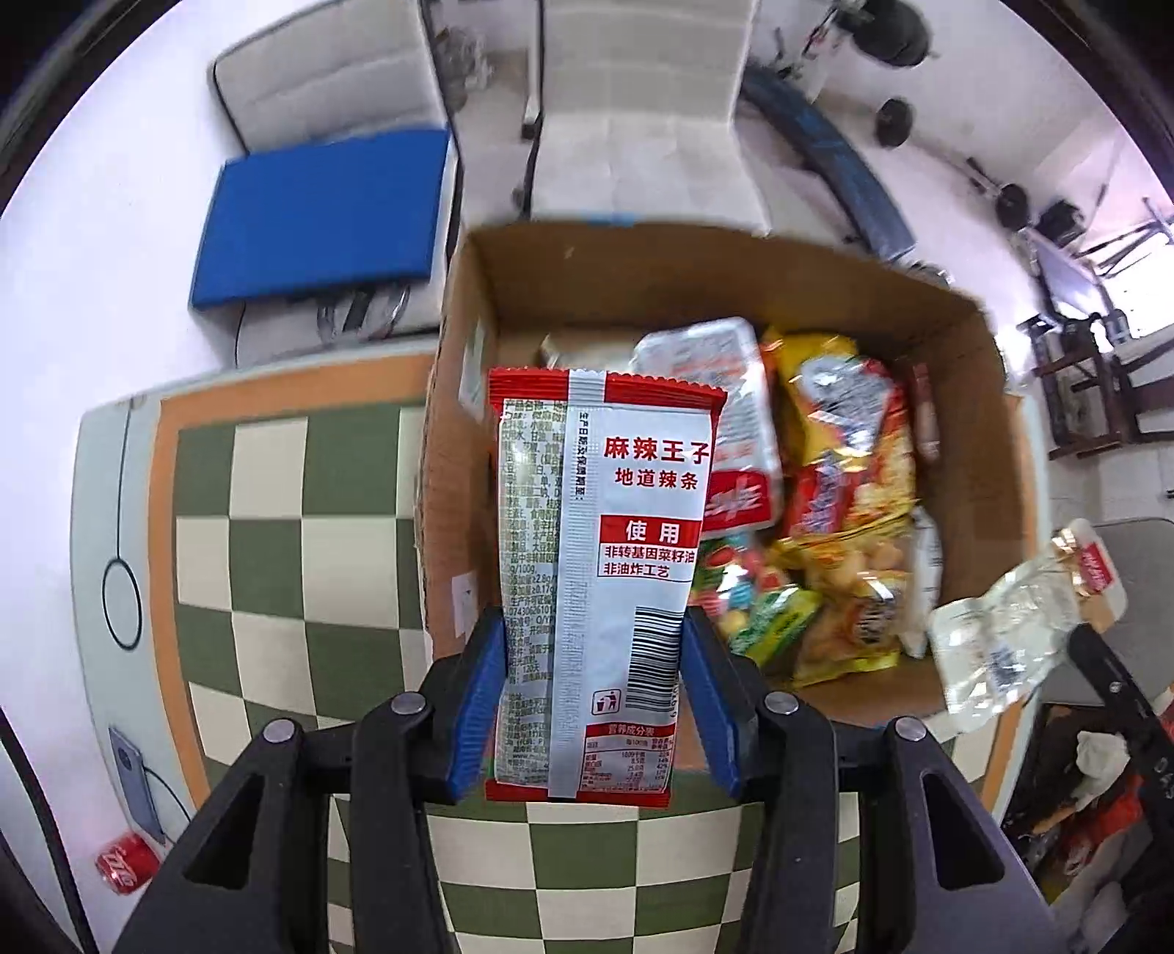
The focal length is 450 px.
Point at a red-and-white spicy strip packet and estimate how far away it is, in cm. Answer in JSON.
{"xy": [599, 558], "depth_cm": 10.2}
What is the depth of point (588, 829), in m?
0.251
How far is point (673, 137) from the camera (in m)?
0.622
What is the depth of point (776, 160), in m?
1.078
